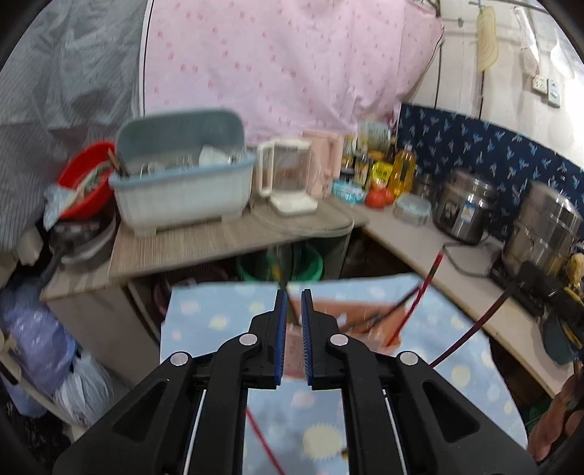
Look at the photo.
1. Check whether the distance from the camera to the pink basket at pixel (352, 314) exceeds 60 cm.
No
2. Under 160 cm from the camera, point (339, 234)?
Yes
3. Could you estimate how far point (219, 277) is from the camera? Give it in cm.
The camera is 80.1 cm from point (219, 277).
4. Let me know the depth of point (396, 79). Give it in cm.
Looks like 88.3 cm.
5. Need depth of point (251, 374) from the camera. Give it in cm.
It's 6.3 cm away.
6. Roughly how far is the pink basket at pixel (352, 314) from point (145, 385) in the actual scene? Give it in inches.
12.5 in or so.
